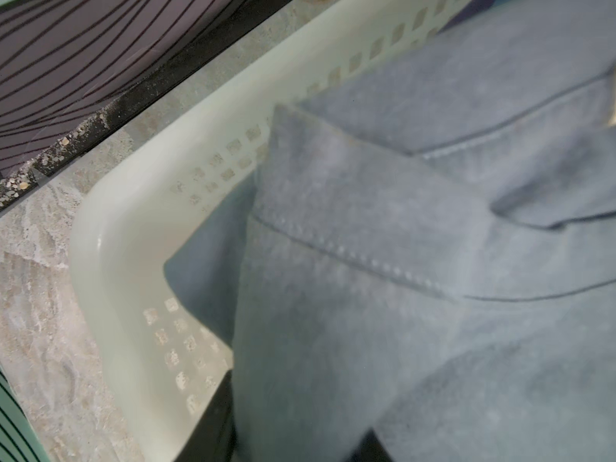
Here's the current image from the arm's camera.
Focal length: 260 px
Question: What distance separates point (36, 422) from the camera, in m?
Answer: approx. 0.204 m

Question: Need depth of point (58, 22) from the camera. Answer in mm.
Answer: approx. 152 mm

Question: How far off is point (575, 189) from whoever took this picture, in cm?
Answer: approx. 7.2 cm

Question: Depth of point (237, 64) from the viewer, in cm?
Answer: approx. 21.7 cm

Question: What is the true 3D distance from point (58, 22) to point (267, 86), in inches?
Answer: approx. 6.7 in

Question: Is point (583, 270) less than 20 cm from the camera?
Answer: yes

